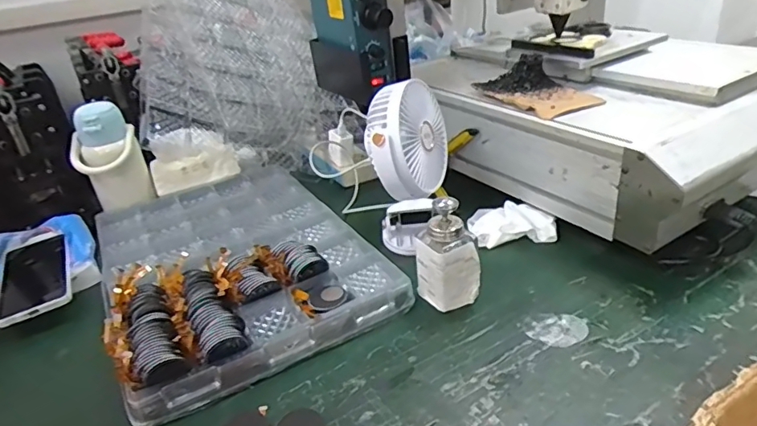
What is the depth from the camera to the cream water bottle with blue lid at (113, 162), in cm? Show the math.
Edges: (89, 102), (124, 207)
Actual size across the view ≈ 17.0 cm
Apparent size = √((124 - 89)² + (207 - 102)²) = 111 px
Focal length ≈ 510 px
Distance from the camera = focal length × actual size / apparent size = 510 × 17.0 / 111 = 78.1 cm
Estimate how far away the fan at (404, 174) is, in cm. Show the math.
Edges: (382, 88), (414, 254)
Actual size across the view ≈ 22.7 cm
Apparent size = √((414 - 382)² + (254 - 88)²) = 169 px
Distance from the camera = focal length × actual size / apparent size = 510 × 22.7 / 169 = 68.5 cm
